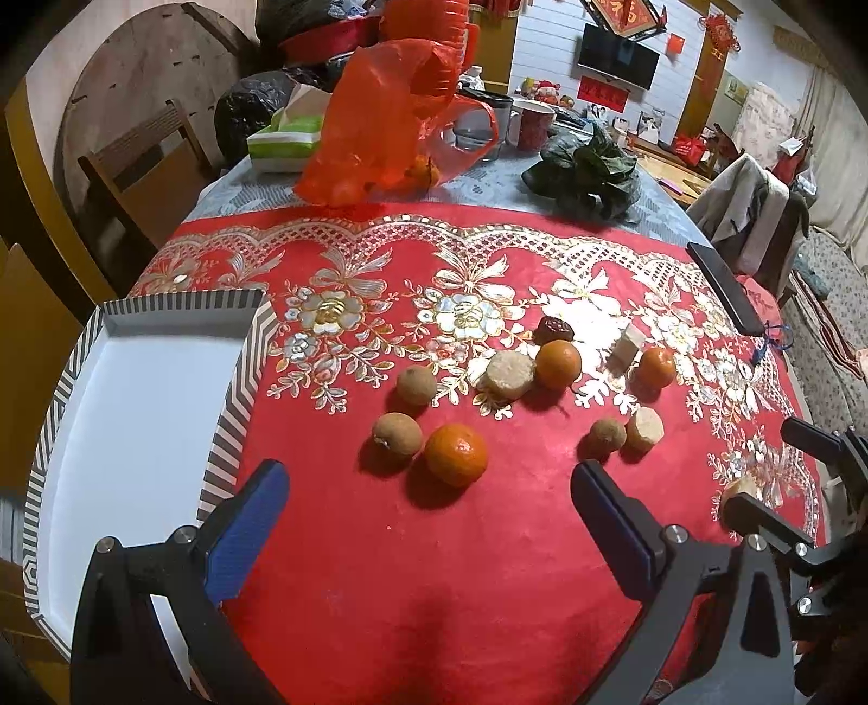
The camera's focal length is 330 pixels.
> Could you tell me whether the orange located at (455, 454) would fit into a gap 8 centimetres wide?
yes
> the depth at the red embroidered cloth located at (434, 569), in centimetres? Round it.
I'd estimate 16 centimetres.
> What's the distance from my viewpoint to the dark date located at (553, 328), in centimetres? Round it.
24 centimetres or so.
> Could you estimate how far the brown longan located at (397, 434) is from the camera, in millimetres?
179 millimetres or so.
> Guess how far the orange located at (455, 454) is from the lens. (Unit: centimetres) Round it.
17 centimetres from the camera.
